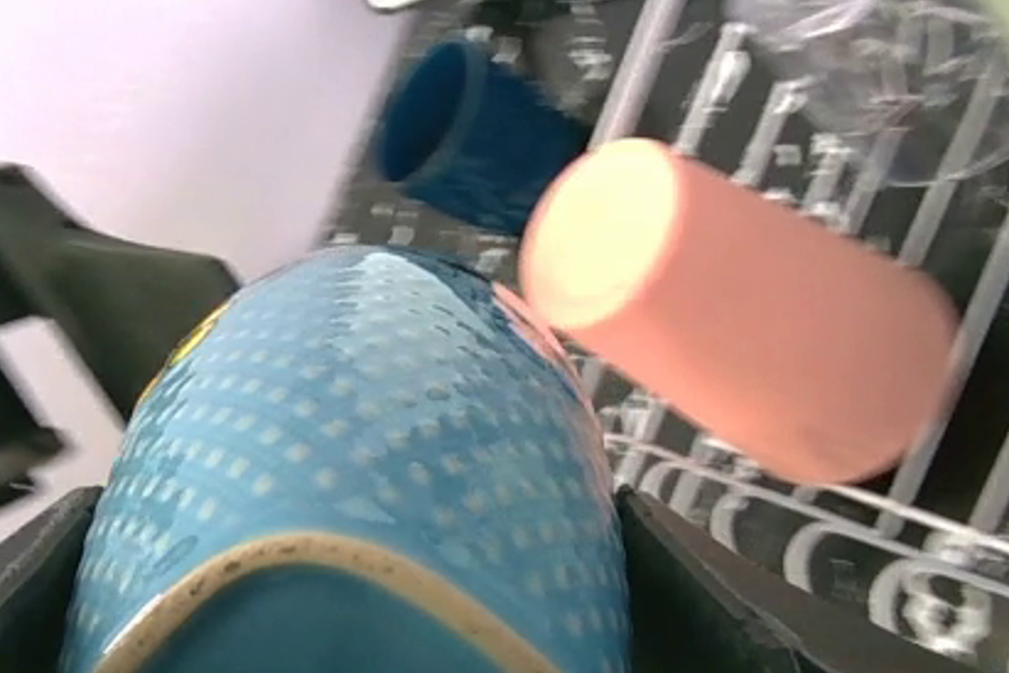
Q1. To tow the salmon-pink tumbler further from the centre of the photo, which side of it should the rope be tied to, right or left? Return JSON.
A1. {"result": "right"}

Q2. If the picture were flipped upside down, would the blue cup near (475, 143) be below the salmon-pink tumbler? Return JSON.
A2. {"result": "yes"}

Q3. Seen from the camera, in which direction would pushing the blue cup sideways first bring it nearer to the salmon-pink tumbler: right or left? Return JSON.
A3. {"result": "right"}

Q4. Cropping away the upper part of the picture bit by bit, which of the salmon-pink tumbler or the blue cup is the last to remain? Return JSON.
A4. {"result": "the salmon-pink tumbler"}

